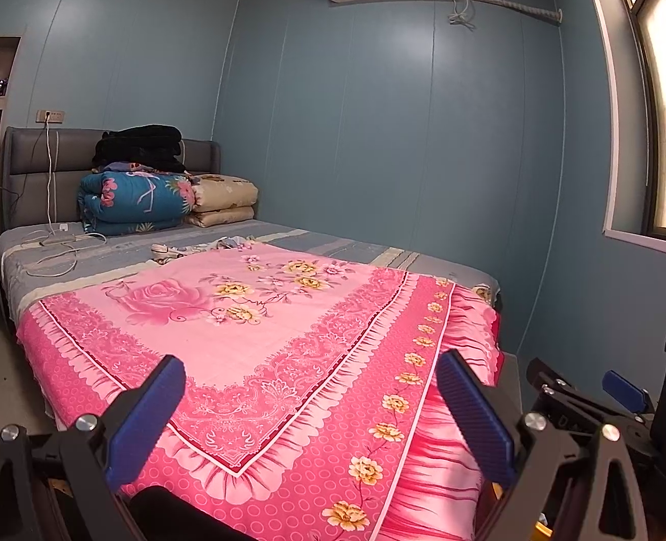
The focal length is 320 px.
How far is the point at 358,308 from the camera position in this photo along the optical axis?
0.88m

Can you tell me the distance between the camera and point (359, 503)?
0.31m

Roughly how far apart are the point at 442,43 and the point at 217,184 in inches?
70.20

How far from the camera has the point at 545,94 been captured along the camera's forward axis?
1.34m

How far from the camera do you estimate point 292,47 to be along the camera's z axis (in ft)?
6.61

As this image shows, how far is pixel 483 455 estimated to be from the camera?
0.08 m

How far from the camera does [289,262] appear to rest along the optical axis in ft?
4.11

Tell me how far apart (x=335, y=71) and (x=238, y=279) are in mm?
1736

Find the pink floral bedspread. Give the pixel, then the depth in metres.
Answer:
(259, 330), 0.731 metres

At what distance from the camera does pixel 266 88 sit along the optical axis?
2190mm

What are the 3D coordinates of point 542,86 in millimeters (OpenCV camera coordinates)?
(1289, -1094, 1331)

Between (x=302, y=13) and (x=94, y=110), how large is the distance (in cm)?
176.2

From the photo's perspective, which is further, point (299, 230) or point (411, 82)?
point (299, 230)

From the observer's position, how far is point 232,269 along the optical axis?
3.611 feet

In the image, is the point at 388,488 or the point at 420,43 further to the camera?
the point at 420,43

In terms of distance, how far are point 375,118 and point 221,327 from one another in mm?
1707

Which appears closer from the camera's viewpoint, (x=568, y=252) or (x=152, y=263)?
(x=152, y=263)

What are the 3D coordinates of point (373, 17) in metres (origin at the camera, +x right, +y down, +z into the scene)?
(0.328, -1.802, 1.690)
